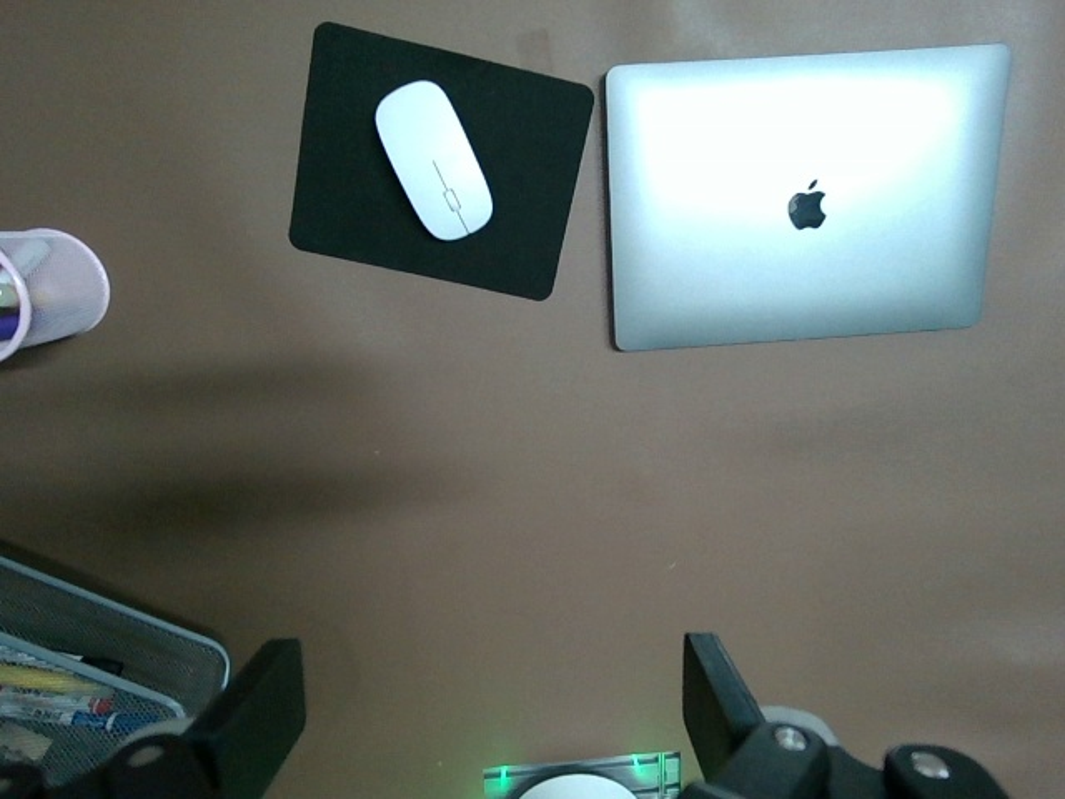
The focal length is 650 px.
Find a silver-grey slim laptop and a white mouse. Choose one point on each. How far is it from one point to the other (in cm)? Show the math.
Silver-grey slim laptop: pixel (801, 195), depth ≈ 49.2 cm
White mouse: pixel (420, 129), depth ≈ 45.4 cm
Gap in the image plane ≈ 28.7 cm
Depth gap = 49.2 − 45.4 = 3.8 cm
Distance = √(gap in the image plane² + depth gap²) = √(28.7² + 3.8²) = 29.0 cm
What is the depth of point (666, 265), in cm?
50.2
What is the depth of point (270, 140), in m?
0.47
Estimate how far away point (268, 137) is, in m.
0.47
